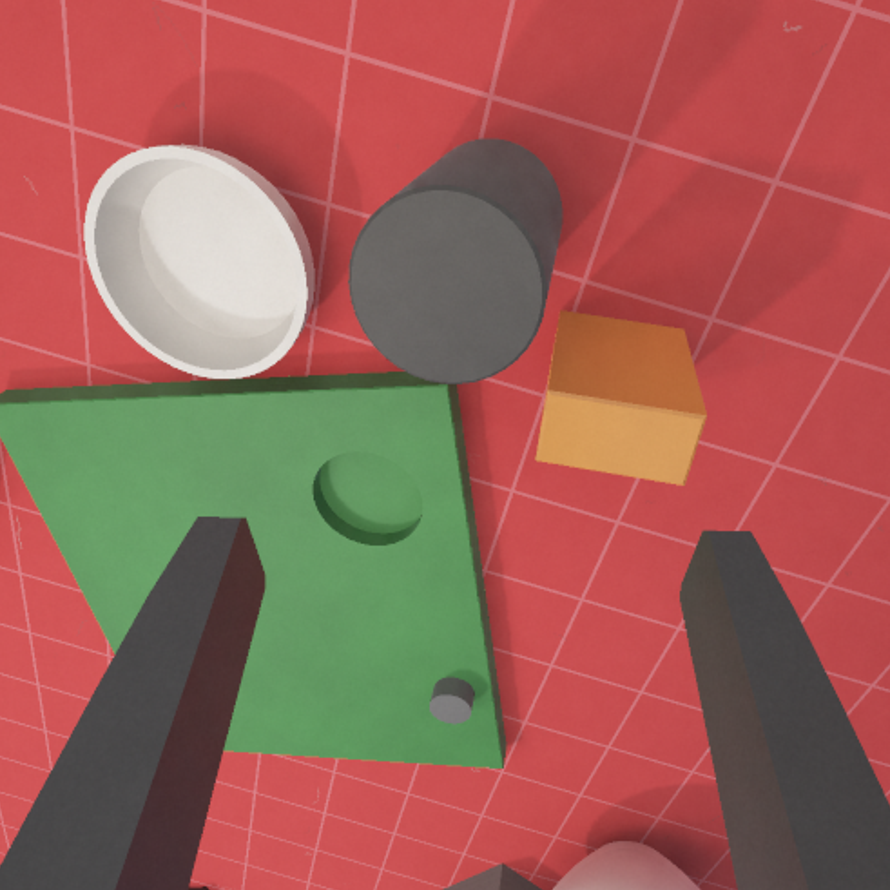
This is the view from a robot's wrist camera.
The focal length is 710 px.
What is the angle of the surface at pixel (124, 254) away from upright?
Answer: Approximately 21 deg.
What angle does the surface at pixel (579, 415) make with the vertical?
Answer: Approximately 90 deg.
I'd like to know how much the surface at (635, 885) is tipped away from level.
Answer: Approximately 69 deg.
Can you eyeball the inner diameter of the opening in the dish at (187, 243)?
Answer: Approximately 6 centimeters.
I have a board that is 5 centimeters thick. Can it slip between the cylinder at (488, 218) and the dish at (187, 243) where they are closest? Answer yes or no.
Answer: No.
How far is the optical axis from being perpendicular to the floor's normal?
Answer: Approximately 58 deg.
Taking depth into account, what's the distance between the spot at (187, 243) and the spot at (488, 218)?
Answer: Approximately 13 centimeters.
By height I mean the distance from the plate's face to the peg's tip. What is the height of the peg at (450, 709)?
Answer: Approximately 1 centimeter.
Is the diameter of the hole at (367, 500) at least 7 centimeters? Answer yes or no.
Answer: No.
